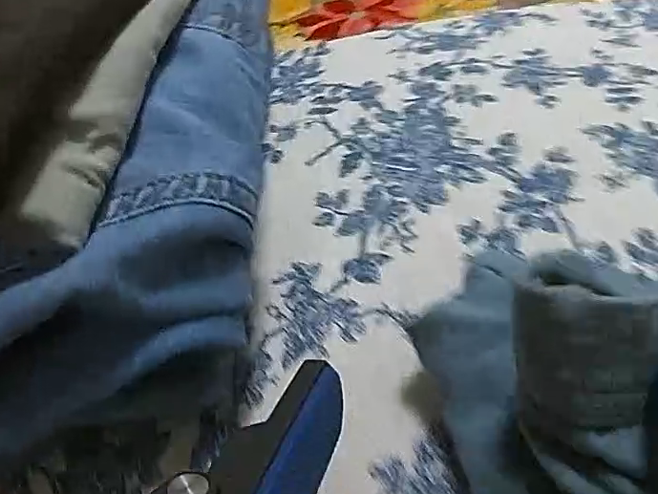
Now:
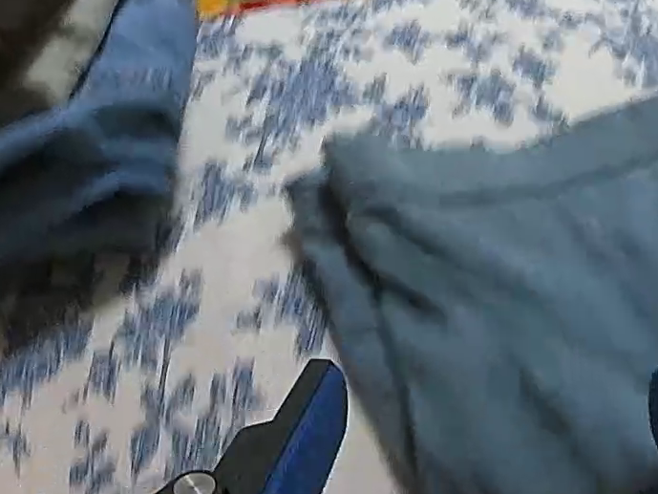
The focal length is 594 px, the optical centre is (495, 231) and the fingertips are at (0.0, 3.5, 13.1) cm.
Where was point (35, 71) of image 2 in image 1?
[36, 195]
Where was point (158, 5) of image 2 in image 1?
[211, 59]
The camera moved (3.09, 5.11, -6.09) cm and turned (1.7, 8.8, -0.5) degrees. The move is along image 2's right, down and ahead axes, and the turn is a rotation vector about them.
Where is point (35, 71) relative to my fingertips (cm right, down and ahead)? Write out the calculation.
In image 1: (36, 195)
Lens distortion: too large to triangulate
Estimated depth ≈ 16.2 cm
Right of the camera ≈ -16.8 cm
Down from the camera ≈ -5.8 cm
From the fingertips = (right, down, depth) - fingertips = (-16.8, -5.8, 16.2) - (0.0, 3.5, 13.1) = (-16.8, -9.3, 3.1) cm
Between the fingers? no
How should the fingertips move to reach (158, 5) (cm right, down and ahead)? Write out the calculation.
In image 1: (211, 59)
Lens distortion: too large to triangulate
Estimated depth ≈ 23.0 cm
Right of the camera ≈ -15.8 cm
Down from the camera ≈ -10.6 cm
From the fingertips = (right, down, depth) - fingertips = (-15.8, -10.6, 23.0) - (0.0, 3.5, 13.1) = (-15.8, -14.1, 9.9) cm
Between the fingers? no
